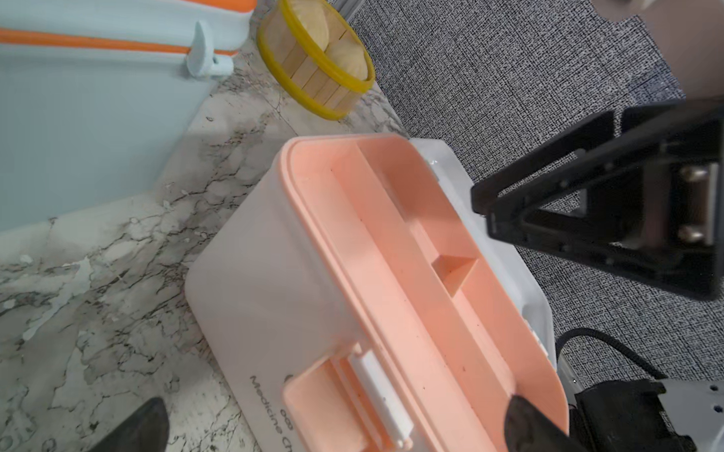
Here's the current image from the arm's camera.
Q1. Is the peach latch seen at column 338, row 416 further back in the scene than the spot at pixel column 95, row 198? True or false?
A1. false

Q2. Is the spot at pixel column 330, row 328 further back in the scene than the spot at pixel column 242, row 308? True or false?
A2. false

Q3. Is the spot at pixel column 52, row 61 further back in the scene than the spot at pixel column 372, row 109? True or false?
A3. false

